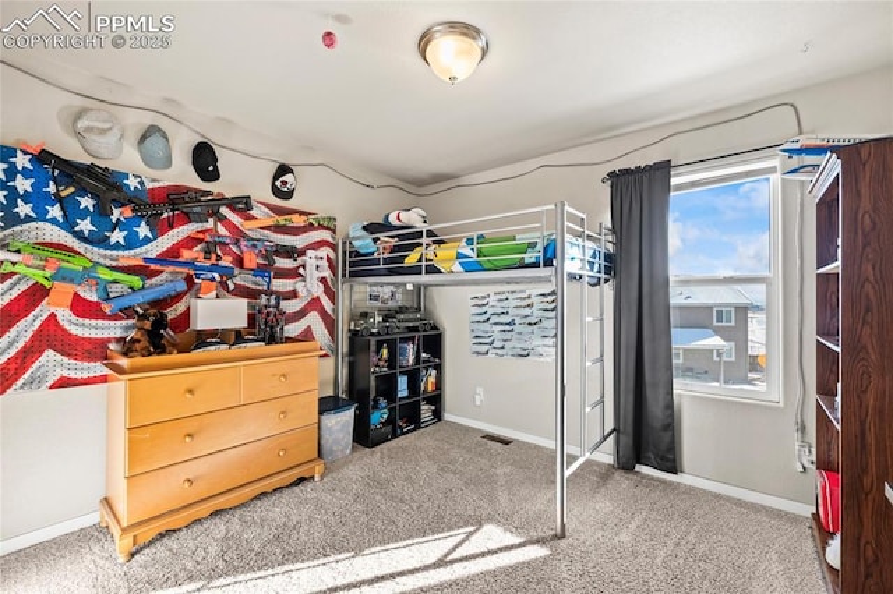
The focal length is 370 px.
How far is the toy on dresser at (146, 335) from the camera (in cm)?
213.1
